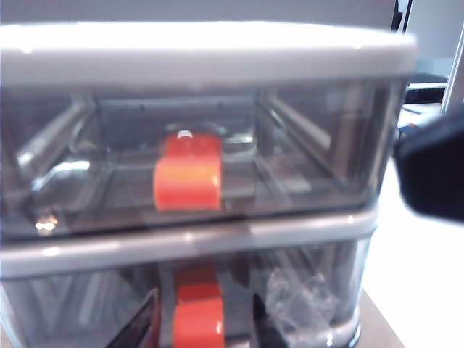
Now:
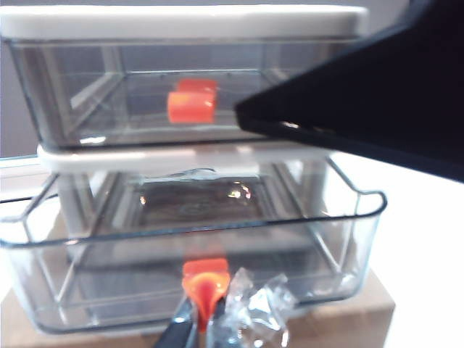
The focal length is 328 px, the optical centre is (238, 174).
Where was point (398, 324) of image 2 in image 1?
out of view
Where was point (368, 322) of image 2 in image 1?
out of view
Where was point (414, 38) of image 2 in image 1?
moved
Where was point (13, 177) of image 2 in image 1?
out of view
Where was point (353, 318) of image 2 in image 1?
out of view
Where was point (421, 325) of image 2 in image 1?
out of view
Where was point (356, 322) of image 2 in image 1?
out of view
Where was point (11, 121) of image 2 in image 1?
out of view
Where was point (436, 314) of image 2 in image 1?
out of view
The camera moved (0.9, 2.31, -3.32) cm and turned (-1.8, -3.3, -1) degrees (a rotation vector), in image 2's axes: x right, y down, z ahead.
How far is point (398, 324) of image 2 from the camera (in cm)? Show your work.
Same point in image 1: out of view, so can't triangulate
Depth by eye ≈ 29.3 cm
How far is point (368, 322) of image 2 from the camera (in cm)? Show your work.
Same point in image 1: out of view, so can't triangulate
Depth by eye ≈ 19.8 cm
